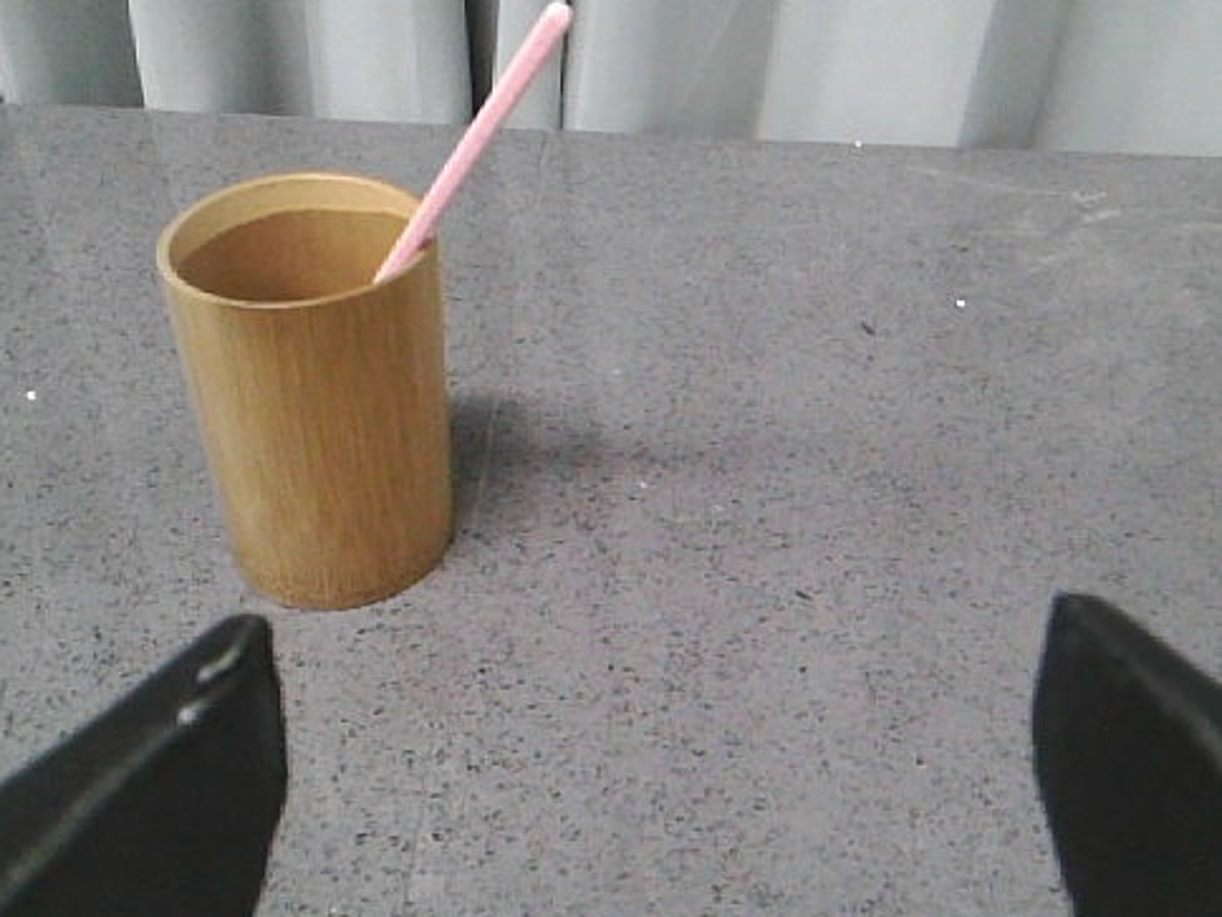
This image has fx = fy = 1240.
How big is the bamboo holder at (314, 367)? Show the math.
Physical span ≈ 14.5 cm
Edges: (277, 177), (382, 596)
Span in the image = sqrt((382 - 277)^2 + (596 - 177)^2) = 432 px
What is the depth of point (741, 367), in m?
0.55
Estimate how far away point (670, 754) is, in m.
0.39
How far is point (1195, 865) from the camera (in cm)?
8.6
